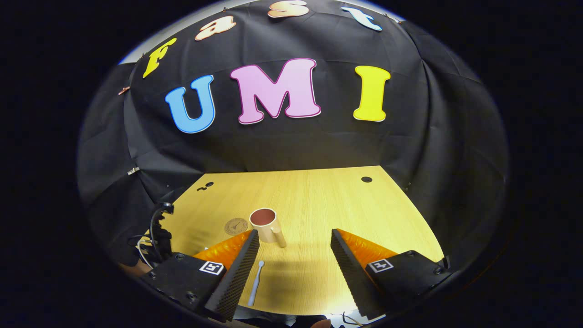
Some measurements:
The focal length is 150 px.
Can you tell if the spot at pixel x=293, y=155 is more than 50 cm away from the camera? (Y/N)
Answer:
Y
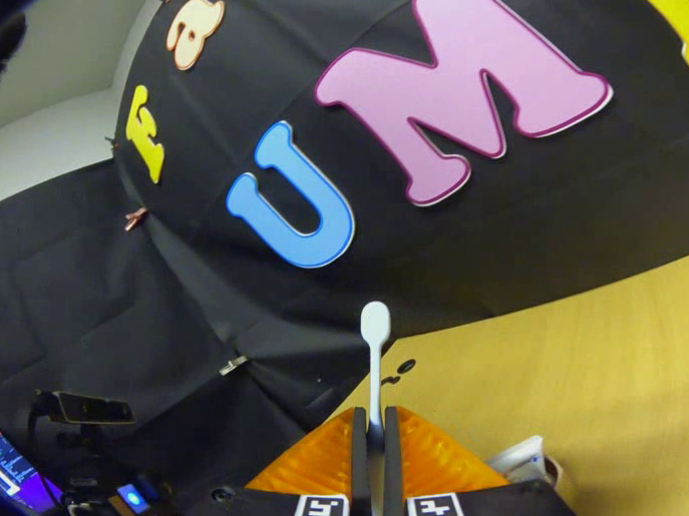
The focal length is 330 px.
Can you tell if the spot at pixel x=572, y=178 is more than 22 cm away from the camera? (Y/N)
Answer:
Y
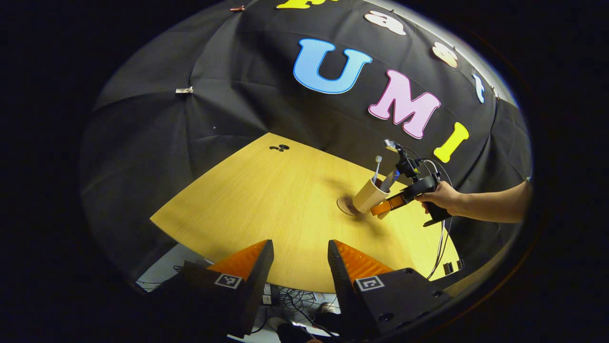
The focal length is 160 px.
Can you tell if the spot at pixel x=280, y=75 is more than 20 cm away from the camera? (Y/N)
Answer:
Y
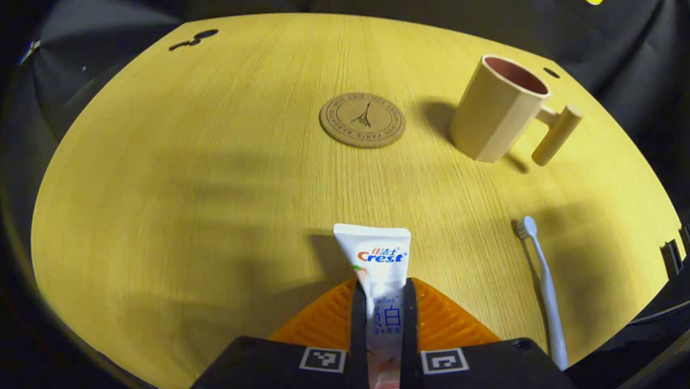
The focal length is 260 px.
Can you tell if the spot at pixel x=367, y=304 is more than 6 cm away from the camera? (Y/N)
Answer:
Y
